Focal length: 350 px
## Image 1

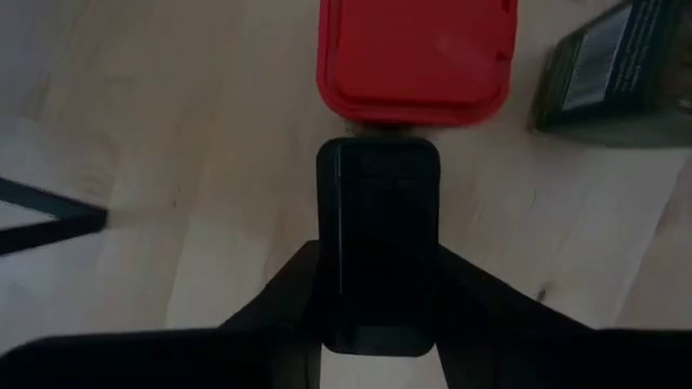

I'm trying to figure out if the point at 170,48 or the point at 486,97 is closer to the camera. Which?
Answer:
point at 486,97
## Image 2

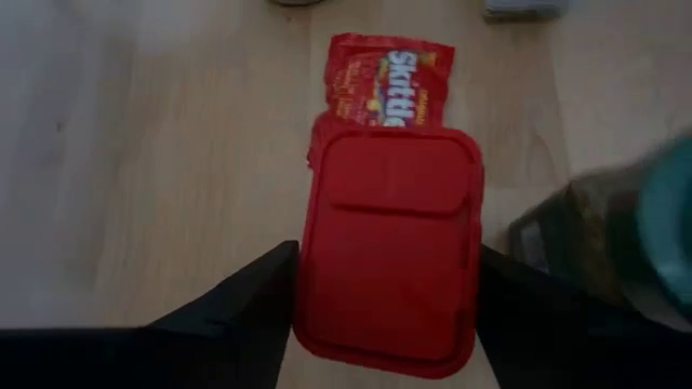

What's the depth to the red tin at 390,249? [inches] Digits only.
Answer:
3.5
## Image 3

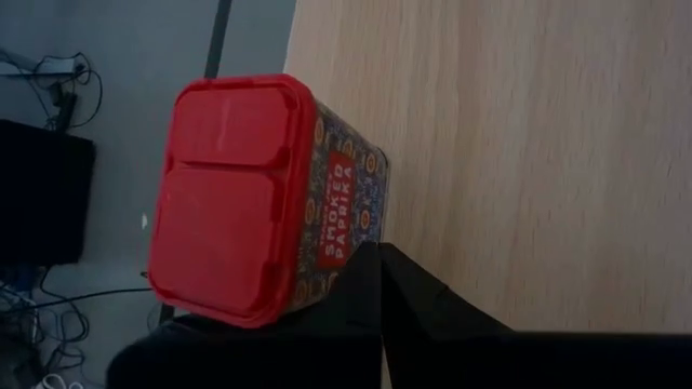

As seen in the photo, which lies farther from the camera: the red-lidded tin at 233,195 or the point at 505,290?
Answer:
point at 505,290
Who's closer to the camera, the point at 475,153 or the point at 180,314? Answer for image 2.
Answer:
point at 180,314
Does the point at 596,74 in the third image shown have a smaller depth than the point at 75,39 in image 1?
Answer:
Yes.
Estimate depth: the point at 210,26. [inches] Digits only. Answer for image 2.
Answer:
9.3
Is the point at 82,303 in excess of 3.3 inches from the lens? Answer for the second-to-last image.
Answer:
Yes.
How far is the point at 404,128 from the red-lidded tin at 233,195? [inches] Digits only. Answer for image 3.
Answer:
3.7
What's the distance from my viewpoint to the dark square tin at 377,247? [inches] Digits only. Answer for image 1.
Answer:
3.4
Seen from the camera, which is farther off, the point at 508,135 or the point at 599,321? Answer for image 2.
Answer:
point at 508,135
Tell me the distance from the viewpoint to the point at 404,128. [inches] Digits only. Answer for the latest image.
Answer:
6.1
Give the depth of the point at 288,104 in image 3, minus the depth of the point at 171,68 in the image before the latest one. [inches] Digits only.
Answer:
-5.9
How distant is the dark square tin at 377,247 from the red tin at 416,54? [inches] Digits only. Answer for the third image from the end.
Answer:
1.8
